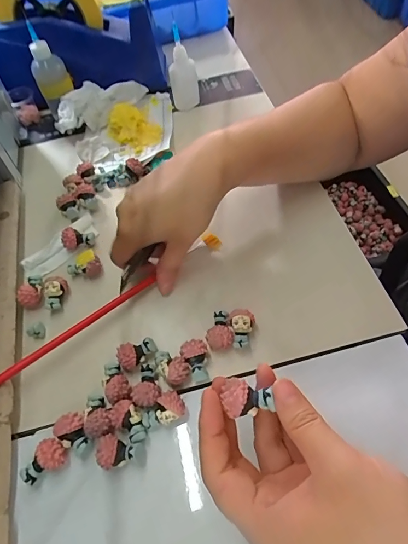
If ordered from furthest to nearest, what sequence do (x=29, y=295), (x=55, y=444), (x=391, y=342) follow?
(x=29, y=295)
(x=391, y=342)
(x=55, y=444)

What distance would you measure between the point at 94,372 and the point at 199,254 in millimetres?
131

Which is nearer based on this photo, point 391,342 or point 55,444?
point 55,444

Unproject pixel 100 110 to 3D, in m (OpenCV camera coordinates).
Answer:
(-0.124, -0.194, 0.457)

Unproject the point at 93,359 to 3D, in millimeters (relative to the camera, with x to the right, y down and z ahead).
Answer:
(-87, 69, 300)

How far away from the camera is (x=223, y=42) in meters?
0.567

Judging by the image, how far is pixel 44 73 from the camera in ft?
1.432

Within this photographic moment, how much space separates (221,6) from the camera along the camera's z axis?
1.836 ft

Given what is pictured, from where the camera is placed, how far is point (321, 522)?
156 mm

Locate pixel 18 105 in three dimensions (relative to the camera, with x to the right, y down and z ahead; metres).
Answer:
(-0.227, -0.204, 0.467)

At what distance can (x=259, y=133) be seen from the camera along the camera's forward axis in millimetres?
317

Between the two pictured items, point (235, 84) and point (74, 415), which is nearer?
point (74, 415)

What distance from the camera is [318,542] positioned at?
0.508ft

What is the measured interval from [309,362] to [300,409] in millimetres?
100

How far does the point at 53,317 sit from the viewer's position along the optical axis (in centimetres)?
32.0

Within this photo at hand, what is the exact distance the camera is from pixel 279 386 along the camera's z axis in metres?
0.192

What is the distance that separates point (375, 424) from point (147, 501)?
15.5 cm

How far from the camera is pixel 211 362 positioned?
0.933ft

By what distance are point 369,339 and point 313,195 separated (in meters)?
0.149

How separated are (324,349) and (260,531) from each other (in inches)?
5.79

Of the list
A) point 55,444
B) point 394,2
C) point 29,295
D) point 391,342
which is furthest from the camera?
point 394,2

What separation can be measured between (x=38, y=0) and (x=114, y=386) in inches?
17.41

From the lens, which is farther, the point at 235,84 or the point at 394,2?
the point at 394,2
